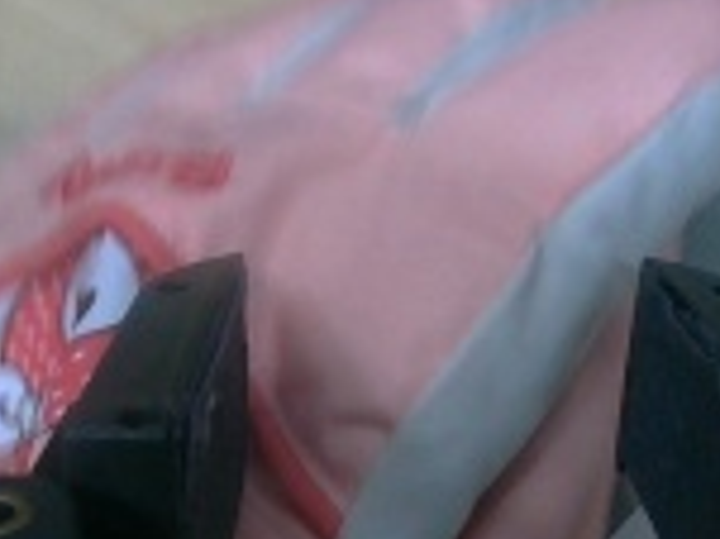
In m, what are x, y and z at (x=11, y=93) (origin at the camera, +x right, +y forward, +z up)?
(-0.079, 0.235, 0.040)

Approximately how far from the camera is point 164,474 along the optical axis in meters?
0.069

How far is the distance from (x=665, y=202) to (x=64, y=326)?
0.062 m

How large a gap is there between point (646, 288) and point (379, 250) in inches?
0.96

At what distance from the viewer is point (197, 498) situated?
2.85 inches

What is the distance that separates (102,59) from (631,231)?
0.168m

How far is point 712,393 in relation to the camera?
0.080 meters

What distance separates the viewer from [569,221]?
9.9 cm

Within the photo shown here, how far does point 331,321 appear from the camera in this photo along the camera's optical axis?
95 millimetres

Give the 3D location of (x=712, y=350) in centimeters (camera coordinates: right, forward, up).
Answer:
(2.8, 8.2, -0.6)

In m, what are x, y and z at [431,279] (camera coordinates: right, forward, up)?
(0.007, 0.096, -0.001)

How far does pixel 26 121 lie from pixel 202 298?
0.519 feet

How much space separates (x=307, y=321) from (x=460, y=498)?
0.84 inches

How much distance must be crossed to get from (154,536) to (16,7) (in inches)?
8.19

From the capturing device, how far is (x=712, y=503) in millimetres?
79

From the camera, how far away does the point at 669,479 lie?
8.7 centimetres

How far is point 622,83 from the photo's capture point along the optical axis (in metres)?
0.111

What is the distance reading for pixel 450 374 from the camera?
3.66 inches
